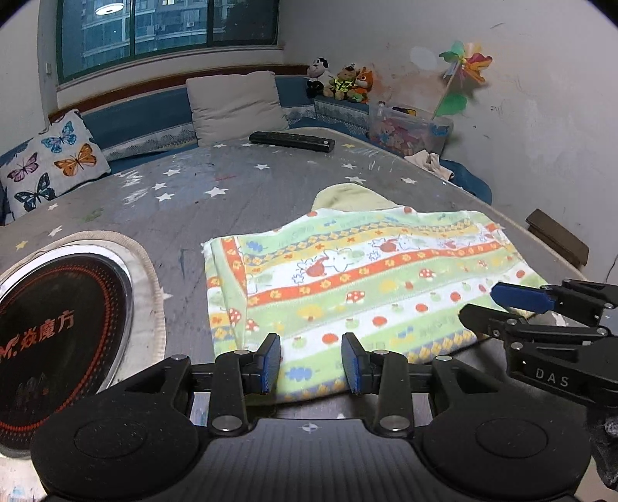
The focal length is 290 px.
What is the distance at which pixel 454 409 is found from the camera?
6.0 centimetres

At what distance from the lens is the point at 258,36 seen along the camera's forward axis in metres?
2.02

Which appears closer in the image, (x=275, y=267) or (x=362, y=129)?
(x=275, y=267)

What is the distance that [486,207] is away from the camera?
0.38 metres

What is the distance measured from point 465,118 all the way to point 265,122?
1184 mm

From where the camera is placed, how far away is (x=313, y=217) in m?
0.26

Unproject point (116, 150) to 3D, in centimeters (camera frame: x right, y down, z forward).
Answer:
(-113.9, -70.2, 128.0)

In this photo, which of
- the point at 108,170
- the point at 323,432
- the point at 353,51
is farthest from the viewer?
the point at 353,51

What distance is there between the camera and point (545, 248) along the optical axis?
1.025 feet

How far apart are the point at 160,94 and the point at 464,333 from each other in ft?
6.15

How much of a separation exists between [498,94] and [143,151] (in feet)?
6.49

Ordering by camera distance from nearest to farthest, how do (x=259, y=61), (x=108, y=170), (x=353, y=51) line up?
1. (x=108, y=170)
2. (x=353, y=51)
3. (x=259, y=61)

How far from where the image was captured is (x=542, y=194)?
1036 millimetres

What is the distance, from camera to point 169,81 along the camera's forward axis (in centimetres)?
150.3

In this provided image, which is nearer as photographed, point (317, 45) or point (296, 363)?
point (296, 363)

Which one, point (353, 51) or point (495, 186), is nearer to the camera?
point (495, 186)

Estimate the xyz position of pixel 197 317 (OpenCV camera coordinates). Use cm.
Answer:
(-8.6, 3.5, 20.2)

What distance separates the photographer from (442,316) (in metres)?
0.19

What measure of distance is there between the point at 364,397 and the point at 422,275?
0.10 metres

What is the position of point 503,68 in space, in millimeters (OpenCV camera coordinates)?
(936, -991, 899)

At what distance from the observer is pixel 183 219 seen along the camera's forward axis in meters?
0.30

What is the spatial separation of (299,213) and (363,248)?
111mm

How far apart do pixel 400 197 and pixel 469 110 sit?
51.83 inches
